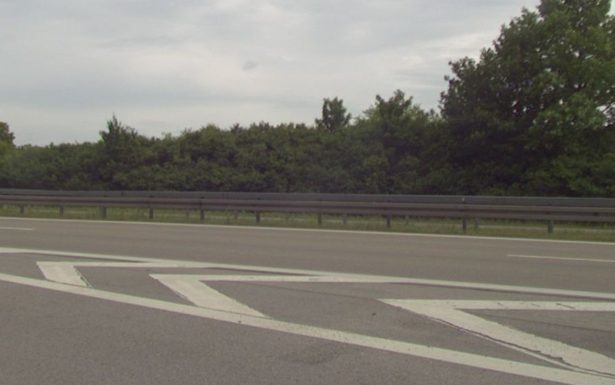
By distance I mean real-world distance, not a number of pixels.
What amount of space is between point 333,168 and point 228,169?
6992 millimetres

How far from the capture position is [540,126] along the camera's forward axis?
35.8 meters

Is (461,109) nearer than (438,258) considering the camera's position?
No

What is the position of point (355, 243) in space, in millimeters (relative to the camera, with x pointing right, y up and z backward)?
(1008, -1050, -15711)

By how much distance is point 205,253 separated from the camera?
13.1 m

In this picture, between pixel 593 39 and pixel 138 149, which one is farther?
pixel 138 149

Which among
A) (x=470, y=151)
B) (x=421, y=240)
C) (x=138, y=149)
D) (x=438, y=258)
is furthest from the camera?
(x=138, y=149)

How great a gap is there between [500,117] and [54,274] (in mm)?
30840

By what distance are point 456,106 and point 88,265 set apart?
29.5m

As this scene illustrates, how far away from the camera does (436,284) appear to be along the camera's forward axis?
31.2 ft

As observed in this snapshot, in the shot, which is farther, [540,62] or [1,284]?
[540,62]

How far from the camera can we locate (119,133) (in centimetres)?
4857

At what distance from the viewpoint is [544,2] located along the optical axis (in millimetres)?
37608

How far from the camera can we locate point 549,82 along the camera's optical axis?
1392 inches

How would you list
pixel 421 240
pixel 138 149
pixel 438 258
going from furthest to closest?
pixel 138 149
pixel 421 240
pixel 438 258

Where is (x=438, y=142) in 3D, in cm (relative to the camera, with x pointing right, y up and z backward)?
(732, 277, -4135)

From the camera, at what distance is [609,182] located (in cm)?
3457

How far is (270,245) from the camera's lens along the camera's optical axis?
585 inches

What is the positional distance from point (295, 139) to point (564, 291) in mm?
37111

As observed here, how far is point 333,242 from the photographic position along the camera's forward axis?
1568cm

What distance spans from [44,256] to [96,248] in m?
1.68

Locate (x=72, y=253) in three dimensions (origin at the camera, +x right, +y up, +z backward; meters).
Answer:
(-4.30, -1.09, -12.78)

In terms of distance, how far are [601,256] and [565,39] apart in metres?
25.3
